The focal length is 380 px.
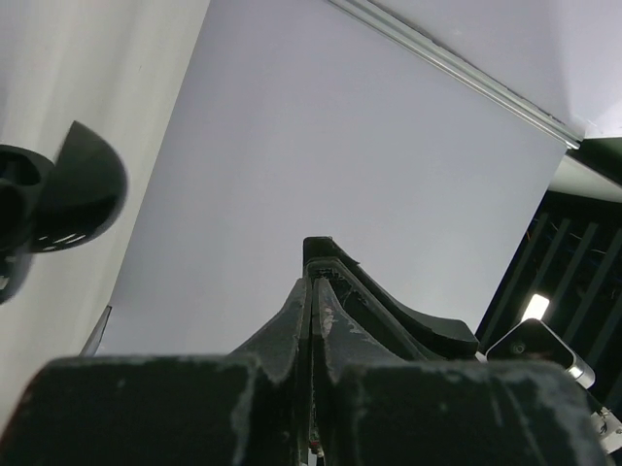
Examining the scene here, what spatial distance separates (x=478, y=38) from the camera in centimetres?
71.3

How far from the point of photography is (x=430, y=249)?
3.059 ft

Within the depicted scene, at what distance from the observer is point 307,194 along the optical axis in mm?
808

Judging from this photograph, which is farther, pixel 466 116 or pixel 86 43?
pixel 466 116

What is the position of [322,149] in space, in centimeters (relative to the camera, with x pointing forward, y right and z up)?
(79.1, 1.1, 17.3)

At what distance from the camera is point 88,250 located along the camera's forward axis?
1.064 feet

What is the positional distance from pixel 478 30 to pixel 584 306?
1609 mm

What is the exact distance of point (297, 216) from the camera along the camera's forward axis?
2.673 ft

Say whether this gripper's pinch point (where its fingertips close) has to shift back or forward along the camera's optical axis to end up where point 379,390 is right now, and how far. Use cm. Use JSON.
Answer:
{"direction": "back", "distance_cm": 11.2}

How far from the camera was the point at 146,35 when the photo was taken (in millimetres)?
257

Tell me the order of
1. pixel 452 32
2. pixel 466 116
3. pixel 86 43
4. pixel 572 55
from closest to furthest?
pixel 86 43 → pixel 572 55 → pixel 452 32 → pixel 466 116

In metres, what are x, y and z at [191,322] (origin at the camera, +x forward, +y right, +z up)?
(0.812, -0.269, -0.195)

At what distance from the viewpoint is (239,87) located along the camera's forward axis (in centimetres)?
71.6

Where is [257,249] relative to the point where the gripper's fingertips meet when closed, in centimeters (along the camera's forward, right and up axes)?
(65.9, -12.5, -1.7)

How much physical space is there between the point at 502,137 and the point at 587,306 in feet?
4.291

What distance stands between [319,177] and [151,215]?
34.4 centimetres

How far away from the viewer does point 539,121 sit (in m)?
0.907

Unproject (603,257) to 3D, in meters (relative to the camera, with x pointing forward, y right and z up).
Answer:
(1.797, 1.371, -0.123)

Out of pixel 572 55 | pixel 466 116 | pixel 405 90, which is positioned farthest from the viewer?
pixel 466 116

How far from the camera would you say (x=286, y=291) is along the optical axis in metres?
0.120

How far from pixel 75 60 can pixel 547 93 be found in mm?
925

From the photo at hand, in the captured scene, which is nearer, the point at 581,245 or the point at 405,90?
the point at 405,90

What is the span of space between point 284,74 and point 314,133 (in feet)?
0.418

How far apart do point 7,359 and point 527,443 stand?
10.04 inches

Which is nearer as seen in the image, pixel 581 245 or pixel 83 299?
pixel 83 299

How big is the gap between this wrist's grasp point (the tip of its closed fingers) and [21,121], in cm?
11.2

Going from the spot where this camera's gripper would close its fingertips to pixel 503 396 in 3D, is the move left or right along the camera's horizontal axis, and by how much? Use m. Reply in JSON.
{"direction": "right", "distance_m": 0.018}
